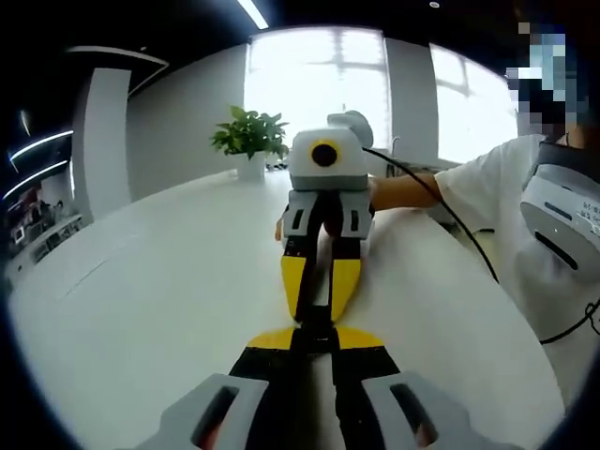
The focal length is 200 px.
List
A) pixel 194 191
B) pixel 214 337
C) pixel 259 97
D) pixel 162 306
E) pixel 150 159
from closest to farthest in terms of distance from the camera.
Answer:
pixel 214 337 < pixel 162 306 < pixel 194 191 < pixel 259 97 < pixel 150 159

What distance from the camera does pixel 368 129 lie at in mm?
191

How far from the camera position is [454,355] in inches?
3.93

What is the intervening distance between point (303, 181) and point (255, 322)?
6.05 inches

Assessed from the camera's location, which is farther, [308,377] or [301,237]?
[301,237]

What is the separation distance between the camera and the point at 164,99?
1887 millimetres

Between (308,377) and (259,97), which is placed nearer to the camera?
(308,377)

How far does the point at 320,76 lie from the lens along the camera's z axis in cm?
175.6

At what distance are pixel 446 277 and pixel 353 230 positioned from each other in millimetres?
130

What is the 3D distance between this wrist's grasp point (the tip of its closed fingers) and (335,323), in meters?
0.037

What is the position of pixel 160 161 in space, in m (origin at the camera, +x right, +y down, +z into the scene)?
(-2.352, -1.189, 2.325)

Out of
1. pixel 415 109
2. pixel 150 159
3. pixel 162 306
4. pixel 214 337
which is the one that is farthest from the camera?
pixel 150 159

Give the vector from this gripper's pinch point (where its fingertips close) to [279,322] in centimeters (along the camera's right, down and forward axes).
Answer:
(-2.1, 1.9, 2.5)

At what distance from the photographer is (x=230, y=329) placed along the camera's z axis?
13.9cm

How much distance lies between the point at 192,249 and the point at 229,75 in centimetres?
270.7

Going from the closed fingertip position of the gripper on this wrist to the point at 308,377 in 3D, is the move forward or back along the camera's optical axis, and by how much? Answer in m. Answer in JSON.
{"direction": "back", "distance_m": 0.020}

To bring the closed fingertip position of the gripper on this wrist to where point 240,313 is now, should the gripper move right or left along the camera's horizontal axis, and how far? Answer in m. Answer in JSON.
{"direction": "left", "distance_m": 0.057}

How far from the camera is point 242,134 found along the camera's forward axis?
750 mm

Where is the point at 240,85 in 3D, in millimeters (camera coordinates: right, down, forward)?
(-857, -1878, 1830)

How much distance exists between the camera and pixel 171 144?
7.242ft

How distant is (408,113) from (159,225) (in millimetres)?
2482

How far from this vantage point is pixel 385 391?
4.9cm

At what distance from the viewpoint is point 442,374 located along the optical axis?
0.293 ft

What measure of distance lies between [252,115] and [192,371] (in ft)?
3.255

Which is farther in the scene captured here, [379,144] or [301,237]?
[379,144]

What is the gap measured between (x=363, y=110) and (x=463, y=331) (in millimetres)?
2402

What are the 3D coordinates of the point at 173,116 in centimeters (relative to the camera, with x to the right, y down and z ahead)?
(-200.2, -177.5, 201.7)
